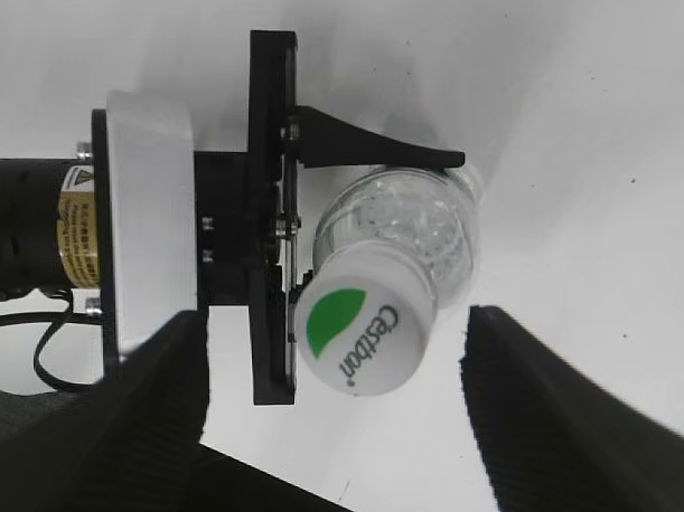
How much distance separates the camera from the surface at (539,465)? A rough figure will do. around 0.08 m
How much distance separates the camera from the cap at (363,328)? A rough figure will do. around 0.13 m
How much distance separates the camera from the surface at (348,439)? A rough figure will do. around 0.34 m
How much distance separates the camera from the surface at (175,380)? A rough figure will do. around 0.10 m
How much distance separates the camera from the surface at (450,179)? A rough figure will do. around 0.22 m
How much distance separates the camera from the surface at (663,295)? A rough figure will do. around 0.29 m
